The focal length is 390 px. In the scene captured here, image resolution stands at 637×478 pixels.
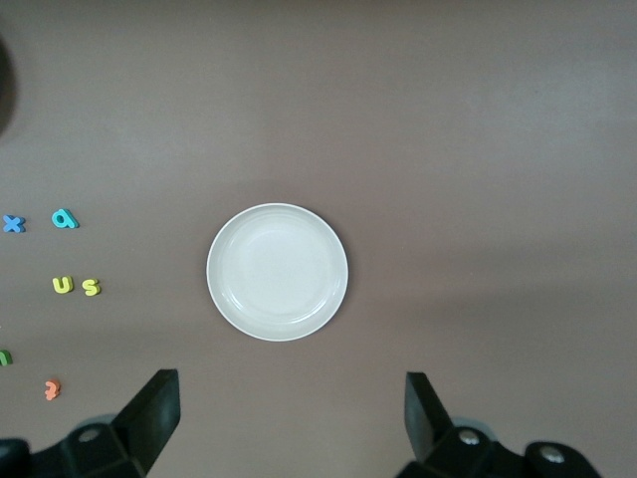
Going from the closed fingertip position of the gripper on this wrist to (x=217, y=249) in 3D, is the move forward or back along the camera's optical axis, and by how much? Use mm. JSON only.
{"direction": "forward", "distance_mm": 379}

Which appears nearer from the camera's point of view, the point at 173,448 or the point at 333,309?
the point at 333,309

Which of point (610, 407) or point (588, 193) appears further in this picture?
point (610, 407)

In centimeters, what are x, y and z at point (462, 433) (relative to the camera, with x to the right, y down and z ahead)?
(3.9, 5.3, 10.5)

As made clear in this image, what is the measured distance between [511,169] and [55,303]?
0.699 metres

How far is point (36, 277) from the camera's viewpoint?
1.885ft

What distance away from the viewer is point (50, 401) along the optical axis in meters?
0.606

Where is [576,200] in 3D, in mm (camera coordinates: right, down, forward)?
(362, -56, 540)

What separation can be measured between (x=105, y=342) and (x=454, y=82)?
25.10 inches

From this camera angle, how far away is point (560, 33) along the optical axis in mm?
507

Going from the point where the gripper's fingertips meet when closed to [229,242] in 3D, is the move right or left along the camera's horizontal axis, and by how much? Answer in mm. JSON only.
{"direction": "left", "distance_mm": 119}

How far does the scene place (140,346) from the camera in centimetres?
58.8

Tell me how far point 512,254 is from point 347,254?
9.34 inches

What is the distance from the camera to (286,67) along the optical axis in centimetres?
52.1

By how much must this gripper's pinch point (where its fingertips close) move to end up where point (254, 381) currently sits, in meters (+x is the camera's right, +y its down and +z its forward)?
(-0.092, 0.158, 0.429)

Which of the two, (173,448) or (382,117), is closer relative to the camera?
(382,117)

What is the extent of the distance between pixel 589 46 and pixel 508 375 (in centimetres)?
47.6

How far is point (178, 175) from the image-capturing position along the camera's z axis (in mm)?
547

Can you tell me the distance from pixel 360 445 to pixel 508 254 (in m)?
0.371

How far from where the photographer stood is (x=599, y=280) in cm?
55.6

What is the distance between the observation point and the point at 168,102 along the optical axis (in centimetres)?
53.1

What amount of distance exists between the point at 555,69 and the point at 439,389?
48.5 cm

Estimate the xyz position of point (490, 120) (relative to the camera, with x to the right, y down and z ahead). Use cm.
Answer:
(23.2, -16.4, 52.6)

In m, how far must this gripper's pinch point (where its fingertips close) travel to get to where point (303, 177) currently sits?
0.408

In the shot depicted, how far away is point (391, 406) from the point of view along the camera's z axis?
23.35 inches
